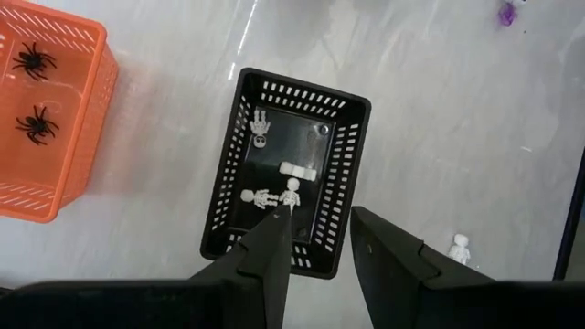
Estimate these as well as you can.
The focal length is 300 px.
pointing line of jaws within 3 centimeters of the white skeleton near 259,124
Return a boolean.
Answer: false
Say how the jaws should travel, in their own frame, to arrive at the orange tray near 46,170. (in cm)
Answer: You'd move 22.9 centimeters to the left, 3.5 centimeters down and 14.3 centimeters forward.
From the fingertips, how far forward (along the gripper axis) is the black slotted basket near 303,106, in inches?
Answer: 7.1 inches.
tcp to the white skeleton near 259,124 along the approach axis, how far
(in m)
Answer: 0.176 meters forward.
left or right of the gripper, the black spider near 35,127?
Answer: Left, as far as I can tell.
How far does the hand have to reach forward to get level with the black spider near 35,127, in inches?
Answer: Roughly 6.1 inches.
